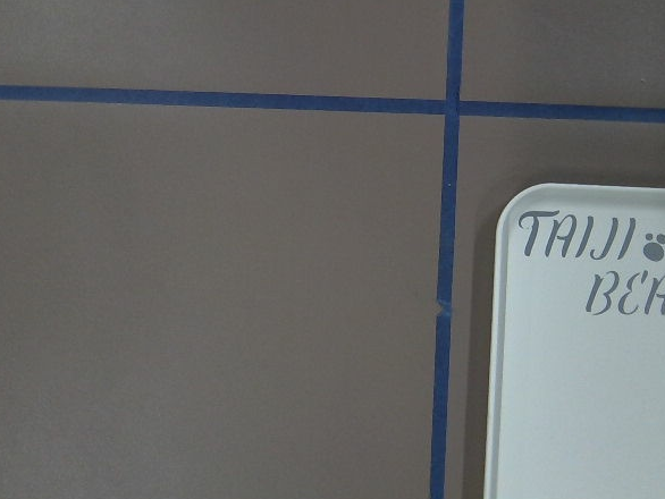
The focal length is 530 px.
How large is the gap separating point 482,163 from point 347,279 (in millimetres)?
120

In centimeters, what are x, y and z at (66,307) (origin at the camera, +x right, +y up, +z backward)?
(-18.4, -4.0, -36.4)

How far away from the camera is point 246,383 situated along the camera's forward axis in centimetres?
36.2

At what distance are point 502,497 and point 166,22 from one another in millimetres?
395

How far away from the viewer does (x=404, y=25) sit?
0.356 m

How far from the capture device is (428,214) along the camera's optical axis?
14.09 inches

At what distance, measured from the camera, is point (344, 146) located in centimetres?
35.8

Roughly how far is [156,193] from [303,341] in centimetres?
14.3

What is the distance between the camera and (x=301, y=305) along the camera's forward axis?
36.1cm

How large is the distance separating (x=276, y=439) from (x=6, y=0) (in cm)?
35.6

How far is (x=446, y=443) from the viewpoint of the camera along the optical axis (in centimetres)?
35.9

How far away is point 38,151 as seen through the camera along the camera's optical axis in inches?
14.30

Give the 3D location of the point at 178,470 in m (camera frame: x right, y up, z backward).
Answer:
(-0.106, -0.152, -0.364)

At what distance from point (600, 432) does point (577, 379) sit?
0.039 m

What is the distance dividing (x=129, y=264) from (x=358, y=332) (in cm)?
16.3

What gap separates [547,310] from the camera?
1.165 feet

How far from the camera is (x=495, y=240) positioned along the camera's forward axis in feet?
1.171

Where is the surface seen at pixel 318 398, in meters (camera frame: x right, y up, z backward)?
(-0.010, -0.102, -0.361)
